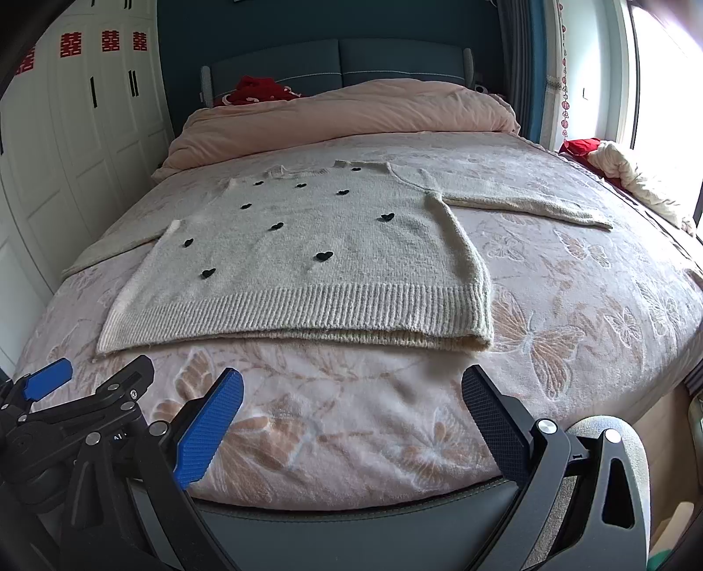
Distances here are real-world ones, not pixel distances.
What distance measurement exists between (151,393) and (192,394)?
0.057 metres

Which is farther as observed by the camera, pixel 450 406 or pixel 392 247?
pixel 392 247

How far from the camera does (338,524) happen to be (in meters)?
0.150

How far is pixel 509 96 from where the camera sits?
1416 mm

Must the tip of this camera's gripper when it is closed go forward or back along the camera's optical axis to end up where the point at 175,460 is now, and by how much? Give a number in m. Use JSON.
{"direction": "back", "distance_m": 0.075}

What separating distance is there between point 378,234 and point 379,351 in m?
0.193

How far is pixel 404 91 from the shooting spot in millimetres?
1133

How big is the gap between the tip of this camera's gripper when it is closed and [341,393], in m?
0.102

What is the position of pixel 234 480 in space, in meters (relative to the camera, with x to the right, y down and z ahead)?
(-0.096, 0.149, 0.168)

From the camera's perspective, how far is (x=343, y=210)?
44.6 centimetres

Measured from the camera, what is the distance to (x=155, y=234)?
0.466 m

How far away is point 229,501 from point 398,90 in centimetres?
163.2

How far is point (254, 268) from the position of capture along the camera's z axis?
0.344 m

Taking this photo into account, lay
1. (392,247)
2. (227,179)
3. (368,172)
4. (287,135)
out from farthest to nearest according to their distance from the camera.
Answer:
(287,135) → (227,179) → (368,172) → (392,247)

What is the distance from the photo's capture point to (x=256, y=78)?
1.078 m

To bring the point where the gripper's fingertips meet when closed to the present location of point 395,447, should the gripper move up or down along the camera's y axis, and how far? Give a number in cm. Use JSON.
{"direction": "down", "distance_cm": 8.1}

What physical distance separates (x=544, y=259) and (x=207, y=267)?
0.500 meters

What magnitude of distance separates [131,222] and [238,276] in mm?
559

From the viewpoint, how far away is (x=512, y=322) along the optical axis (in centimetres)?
25.8

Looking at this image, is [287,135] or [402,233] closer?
[402,233]

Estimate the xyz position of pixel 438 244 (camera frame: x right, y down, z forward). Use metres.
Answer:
(0.115, -0.069, 0.350)

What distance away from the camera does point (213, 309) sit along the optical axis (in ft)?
0.944

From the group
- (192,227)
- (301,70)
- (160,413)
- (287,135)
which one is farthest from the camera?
(301,70)

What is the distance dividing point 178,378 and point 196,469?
0.215 metres

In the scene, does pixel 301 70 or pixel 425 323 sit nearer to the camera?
pixel 425 323

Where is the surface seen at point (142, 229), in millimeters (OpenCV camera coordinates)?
(-516, -163, 505)

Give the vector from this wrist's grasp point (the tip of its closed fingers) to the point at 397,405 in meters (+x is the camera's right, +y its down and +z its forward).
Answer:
(0.035, 0.053, 0.081)
